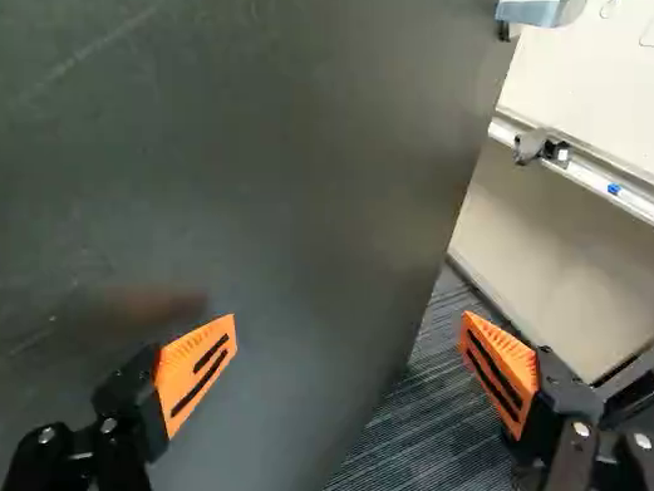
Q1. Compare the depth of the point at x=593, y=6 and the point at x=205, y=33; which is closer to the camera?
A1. The point at x=205, y=33

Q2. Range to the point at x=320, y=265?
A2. 27 cm

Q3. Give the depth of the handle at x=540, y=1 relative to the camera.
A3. 26 cm

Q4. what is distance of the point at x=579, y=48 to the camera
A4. 66 cm

